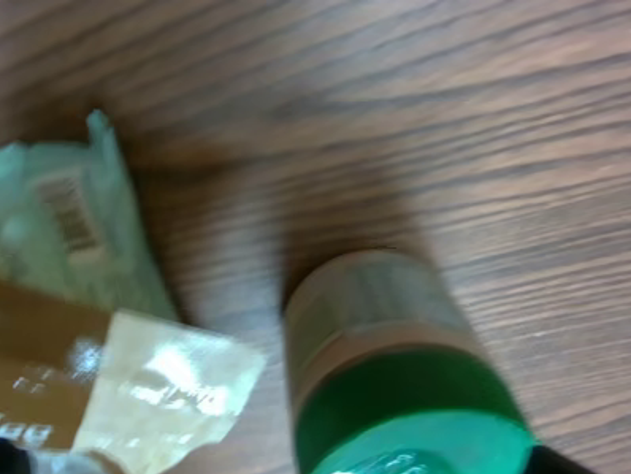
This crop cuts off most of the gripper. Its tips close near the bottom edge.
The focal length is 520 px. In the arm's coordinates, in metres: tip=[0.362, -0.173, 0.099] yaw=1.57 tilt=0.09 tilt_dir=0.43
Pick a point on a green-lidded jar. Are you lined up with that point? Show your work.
Green-lidded jar: pixel (413, 436)
Spot straight below the gripper: (255, 230)
Error right in the picture ~ 0.037 m
Error up in the picture ~ -0.018 m
Picture right, in the arm's axes = (cos(yaw), sin(yaw)) = (cos(1.57), sin(1.57)) = (0.001, 1.000)
Picture up, in the arm's axes = (-sin(yaw), cos(yaw)) = (-1.000, 0.001)
Move = error right * picture right + error up * picture up = 0.037 * (0.001, 1.000) + (-0.018) * (-1.000, 0.001) = (0.018, 0.037) m
Target = tip + move = (0.362, -0.173) + (0.018, 0.037) = (0.380, -0.136) m
Distance to move = sqrt(0.018**2 + 0.037**2) = 0.041 m
Lined up (within 0.02 m)? 0.041 >= 0.02, so no
